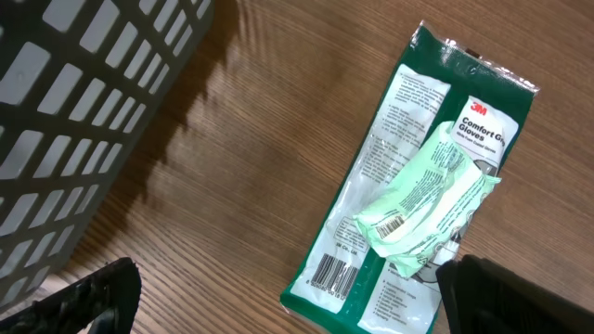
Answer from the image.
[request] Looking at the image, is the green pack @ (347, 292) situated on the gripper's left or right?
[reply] right
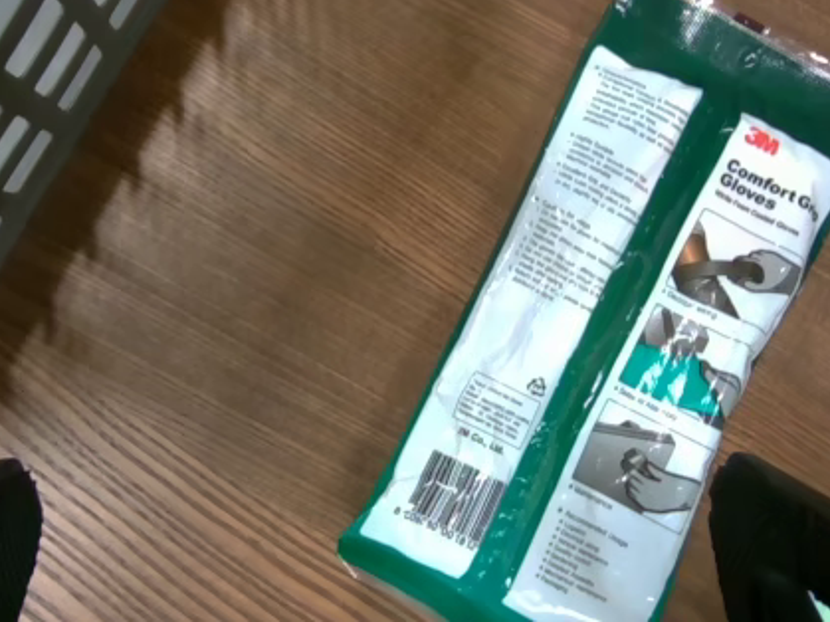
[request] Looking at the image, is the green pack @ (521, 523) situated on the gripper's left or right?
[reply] right
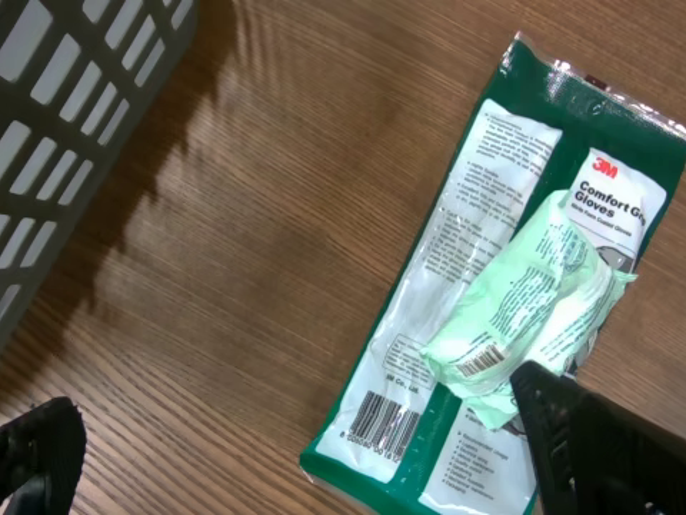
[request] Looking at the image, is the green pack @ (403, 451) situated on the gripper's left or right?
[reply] right
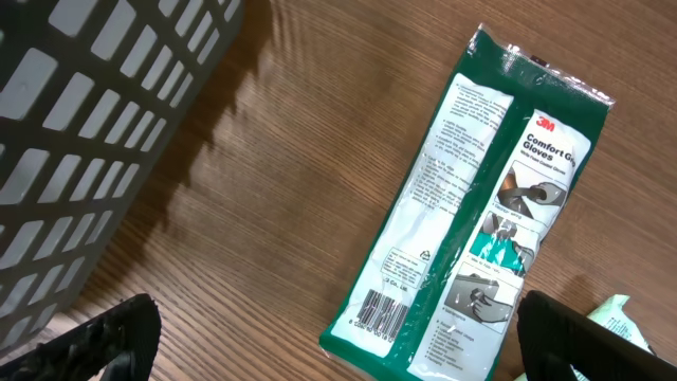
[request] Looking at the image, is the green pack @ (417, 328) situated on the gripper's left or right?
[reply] right
